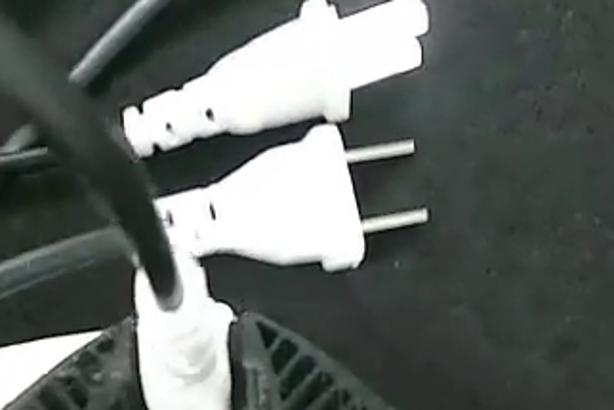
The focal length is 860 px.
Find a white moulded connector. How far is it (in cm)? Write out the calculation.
Pixel: (290, 73)
Edges: (256, 37), (306, 120)
Span in the image = sqrt((306 - 256)^2 + (120 - 37)^2) = 97 px
Actual span ≈ 1.6 cm
Depth = focal length * actual span / span in the image = 860 * 1.6 / 97 = 14.2 cm
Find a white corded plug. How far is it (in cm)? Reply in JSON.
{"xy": [185, 376], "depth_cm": 12.1}
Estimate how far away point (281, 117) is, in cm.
14.1
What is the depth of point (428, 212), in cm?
15.2
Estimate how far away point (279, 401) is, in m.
0.113
